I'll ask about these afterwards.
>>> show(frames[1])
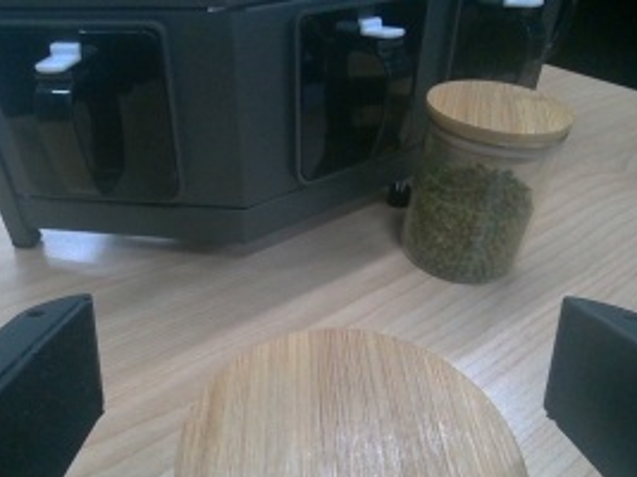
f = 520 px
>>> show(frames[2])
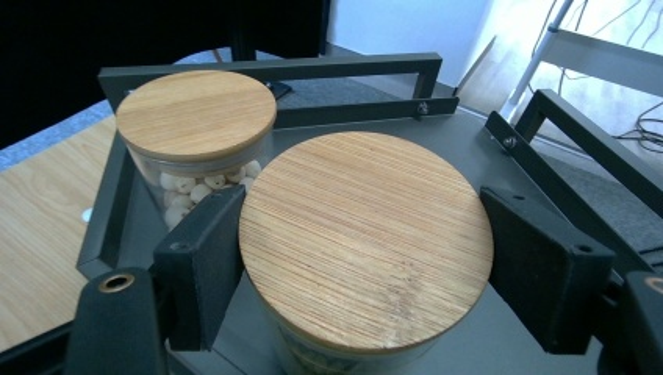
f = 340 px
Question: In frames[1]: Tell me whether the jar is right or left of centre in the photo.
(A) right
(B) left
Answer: A

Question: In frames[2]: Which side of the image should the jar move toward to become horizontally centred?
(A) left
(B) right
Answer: B

